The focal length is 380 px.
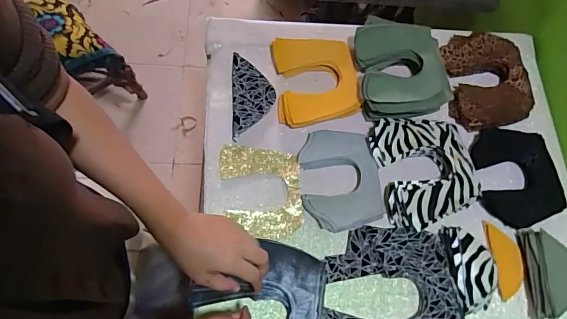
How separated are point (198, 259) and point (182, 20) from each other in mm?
1310

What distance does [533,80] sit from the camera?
0.675 meters

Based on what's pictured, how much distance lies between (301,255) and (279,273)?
0.129 ft

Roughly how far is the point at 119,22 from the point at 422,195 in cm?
139.5

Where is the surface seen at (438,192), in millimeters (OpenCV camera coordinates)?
(227, 48, 562)

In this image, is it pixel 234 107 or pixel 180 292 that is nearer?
pixel 234 107

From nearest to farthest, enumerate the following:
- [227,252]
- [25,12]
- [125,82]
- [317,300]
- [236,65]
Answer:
[25,12] → [227,252] → [317,300] → [236,65] → [125,82]

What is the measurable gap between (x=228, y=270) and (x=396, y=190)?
28.6 cm

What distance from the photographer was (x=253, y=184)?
1.966 ft

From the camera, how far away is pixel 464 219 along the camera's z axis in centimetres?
60.0

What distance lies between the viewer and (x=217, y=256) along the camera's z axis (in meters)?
0.425

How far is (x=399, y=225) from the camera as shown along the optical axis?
561mm

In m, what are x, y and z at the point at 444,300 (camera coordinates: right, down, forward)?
(0.220, 0.192, 0.524)

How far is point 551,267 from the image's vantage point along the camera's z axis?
549 millimetres

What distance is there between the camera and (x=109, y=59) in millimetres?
1101

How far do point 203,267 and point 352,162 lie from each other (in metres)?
0.288

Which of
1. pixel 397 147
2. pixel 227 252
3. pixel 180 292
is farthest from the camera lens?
pixel 180 292

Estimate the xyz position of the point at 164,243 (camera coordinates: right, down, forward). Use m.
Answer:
(-0.130, 0.092, 0.419)

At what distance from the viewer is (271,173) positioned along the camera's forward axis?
0.604 metres

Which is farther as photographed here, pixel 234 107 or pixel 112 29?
pixel 112 29

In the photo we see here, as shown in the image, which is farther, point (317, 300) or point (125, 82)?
point (125, 82)

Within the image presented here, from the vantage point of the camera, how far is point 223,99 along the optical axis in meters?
0.644

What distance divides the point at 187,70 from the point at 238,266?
1.166m
